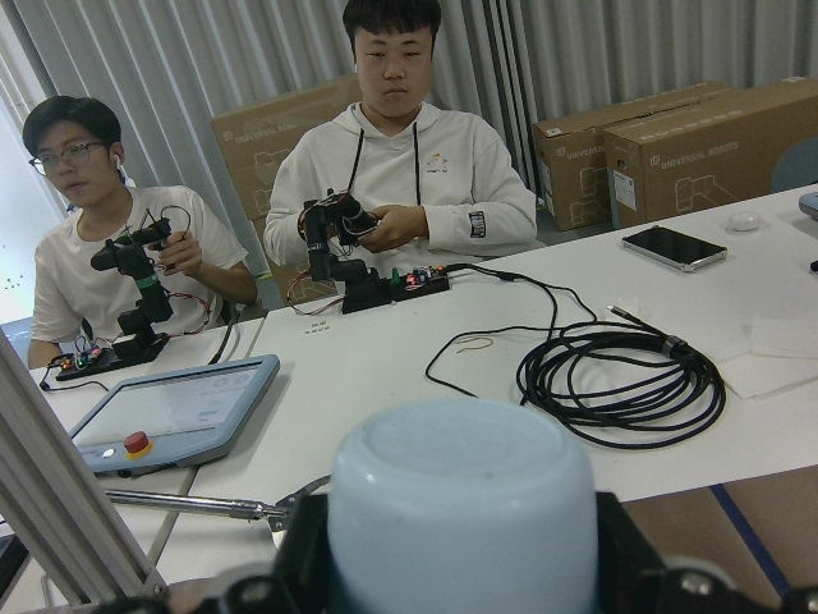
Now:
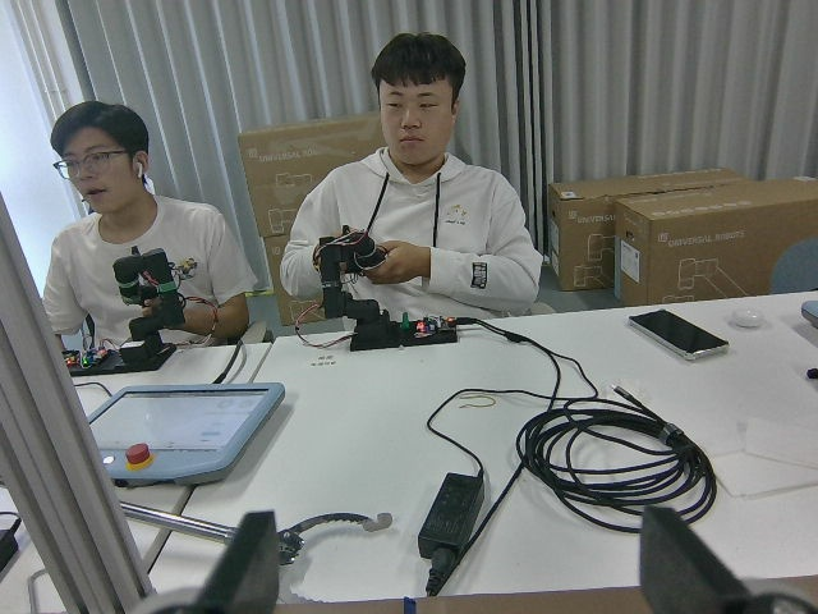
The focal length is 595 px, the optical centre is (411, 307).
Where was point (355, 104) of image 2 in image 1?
[325, 72]
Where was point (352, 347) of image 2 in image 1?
[344, 309]
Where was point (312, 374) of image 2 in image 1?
[306, 341]
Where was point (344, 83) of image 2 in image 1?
[310, 51]
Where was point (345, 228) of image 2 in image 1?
[329, 192]
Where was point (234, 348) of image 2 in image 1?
[226, 328]
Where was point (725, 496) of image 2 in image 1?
[735, 400]
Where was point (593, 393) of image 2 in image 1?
[591, 318]
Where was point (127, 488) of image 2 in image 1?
[131, 477]
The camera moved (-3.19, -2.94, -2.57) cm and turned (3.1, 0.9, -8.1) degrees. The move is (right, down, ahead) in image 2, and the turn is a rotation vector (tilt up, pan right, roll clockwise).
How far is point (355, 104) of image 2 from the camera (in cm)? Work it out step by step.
In image 1: (325, 72)
Lens distortion: small
With the camera's turn undone = (325, 72) rotated by (-3.1, -0.9, 8.1) degrees = (348, 98)
Disparity in x = 348 - 355 = -7 px, too small to triangulate
Depth ≈ 309.7 cm
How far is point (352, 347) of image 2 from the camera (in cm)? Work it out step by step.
In image 1: (344, 309)
Lens distortion: small
With the camera's turn undone = (344, 309) rotated by (-3.1, -0.9, 8.1) degrees = (333, 331)
Disparity in x = 333 - 352 = -19 px
Pixels from centre = 333 - 411 = -78 px
Depth = (focal length * move right - pixels from centre * move ahead) / disparity = (595 * (-3.19) - (-78) * (-2.57)) / (-19) = (-1898.05 - 200.46) / (-19) = -2098.51 / (-19) = 110.4 cm
